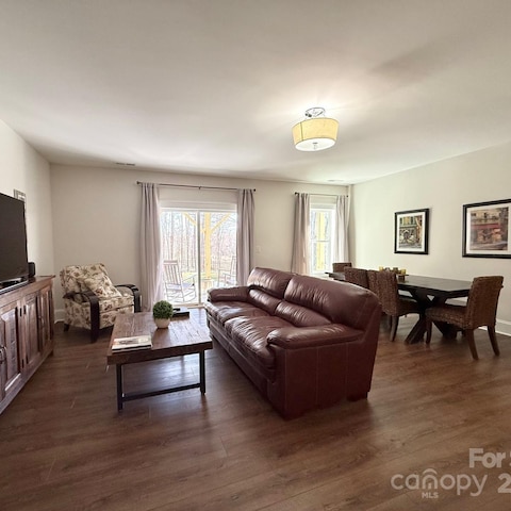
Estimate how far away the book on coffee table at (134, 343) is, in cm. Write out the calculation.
Edge pixels: (111, 345), (151, 341)
Actual span ≈ 31.6 cm
Apparent span = √((151 − 111)² + (345 − 341)²) = 40 px
Focal length ≈ 280 px
Distance from the camera = focal length × actual span / apparent span = 280 × 31.6 / 40 = 221.2 cm
